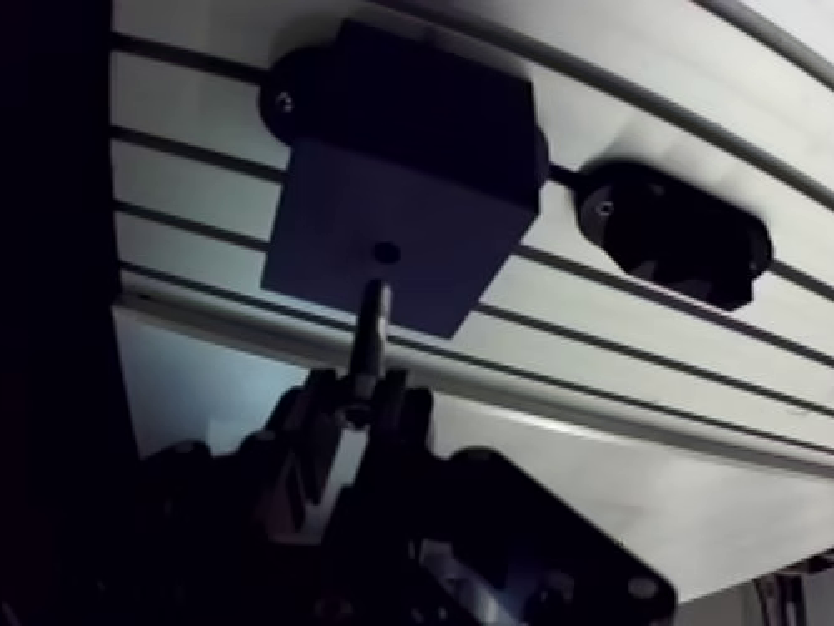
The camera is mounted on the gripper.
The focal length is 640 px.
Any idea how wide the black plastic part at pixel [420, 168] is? I'd put it at 74 millimeters.
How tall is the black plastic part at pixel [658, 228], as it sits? I'd say 39 millimeters.
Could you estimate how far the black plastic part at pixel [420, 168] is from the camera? Maybe 176 millimeters.
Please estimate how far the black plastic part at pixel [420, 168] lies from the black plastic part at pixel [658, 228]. Estimated: 122 millimeters.
